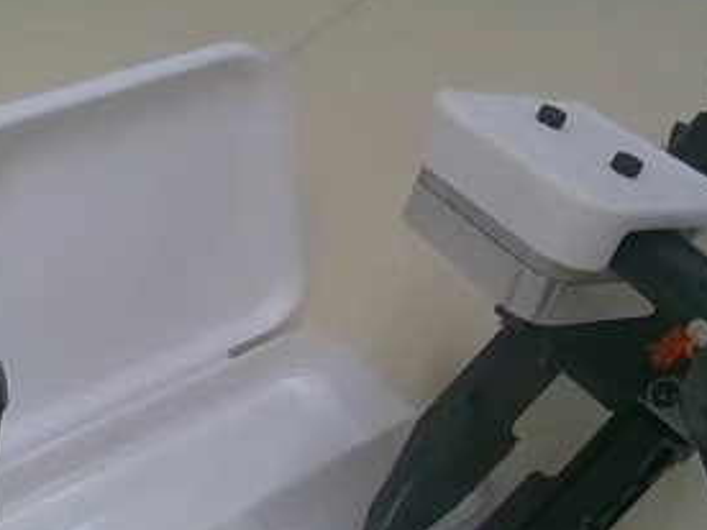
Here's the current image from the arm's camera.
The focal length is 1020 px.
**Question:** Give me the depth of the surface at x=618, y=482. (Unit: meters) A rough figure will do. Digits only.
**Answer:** 0.22

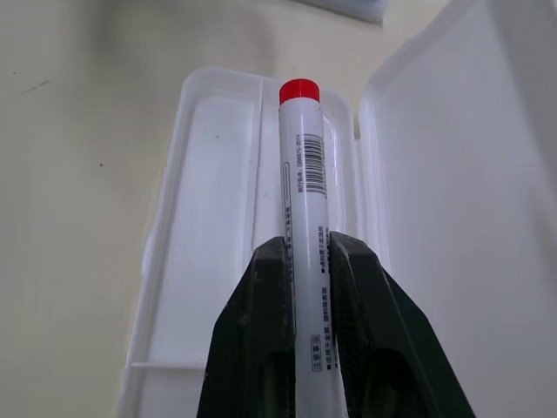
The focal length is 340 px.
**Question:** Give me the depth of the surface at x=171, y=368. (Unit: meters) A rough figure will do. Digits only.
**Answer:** 0.13

